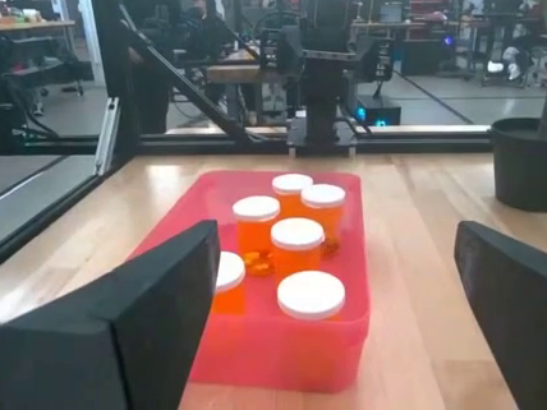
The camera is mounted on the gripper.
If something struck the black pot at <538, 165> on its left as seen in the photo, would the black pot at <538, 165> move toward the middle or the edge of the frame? The edge
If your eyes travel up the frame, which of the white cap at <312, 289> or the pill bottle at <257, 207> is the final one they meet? The pill bottle
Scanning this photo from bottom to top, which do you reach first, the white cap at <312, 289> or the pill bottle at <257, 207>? The white cap
